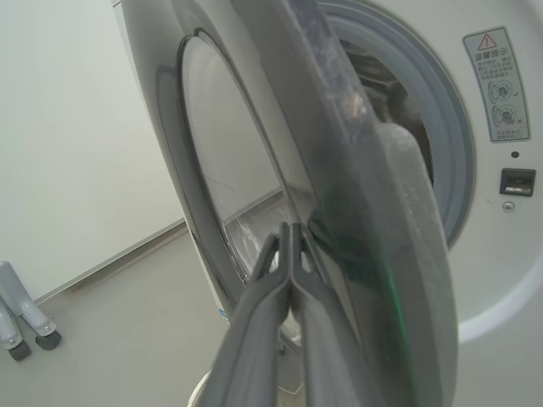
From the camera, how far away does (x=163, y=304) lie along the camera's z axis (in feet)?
2.999

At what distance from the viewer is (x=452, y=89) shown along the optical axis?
21.8 cm

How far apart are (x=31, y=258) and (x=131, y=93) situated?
0.632 metres

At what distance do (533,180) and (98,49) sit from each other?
1181mm

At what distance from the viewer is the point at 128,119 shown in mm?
1115

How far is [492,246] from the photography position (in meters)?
0.251

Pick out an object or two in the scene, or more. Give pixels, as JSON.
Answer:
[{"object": "door", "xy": [354, 185]}]

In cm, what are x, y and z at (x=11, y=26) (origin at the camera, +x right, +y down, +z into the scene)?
(-71.6, -48.7, 84.2)

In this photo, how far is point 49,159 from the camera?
0.976 m

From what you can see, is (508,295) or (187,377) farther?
(187,377)

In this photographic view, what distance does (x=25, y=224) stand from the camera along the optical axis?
96.4 centimetres

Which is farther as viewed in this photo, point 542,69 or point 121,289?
point 121,289

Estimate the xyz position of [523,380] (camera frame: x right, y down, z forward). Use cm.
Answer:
(22.7, 16.0, 27.0)

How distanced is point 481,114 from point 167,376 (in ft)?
2.439

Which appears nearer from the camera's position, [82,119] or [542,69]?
[542,69]

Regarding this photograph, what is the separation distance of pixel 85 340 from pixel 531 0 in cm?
105.7

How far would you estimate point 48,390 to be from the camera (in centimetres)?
70.7

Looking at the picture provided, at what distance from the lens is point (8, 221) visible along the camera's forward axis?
933 mm
